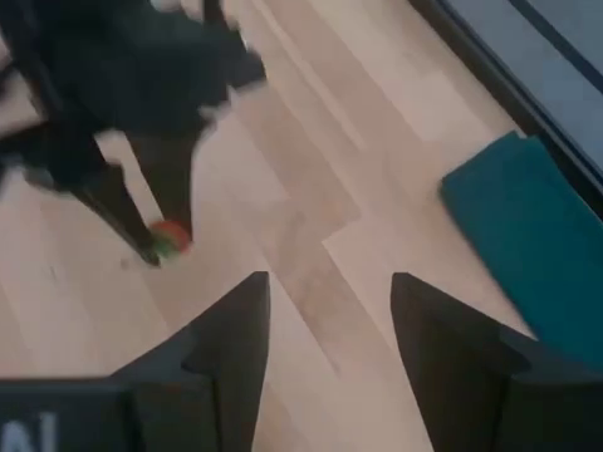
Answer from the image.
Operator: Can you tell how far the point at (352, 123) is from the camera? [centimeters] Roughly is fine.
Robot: 40 centimeters
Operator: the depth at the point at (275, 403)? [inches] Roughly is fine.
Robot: 12 inches
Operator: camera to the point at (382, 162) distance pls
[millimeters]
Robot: 383 millimeters
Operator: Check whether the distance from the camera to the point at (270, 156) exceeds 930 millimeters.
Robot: no
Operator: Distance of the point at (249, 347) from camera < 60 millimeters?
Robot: no
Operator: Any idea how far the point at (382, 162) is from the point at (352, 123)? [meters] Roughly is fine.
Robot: 0.05 meters
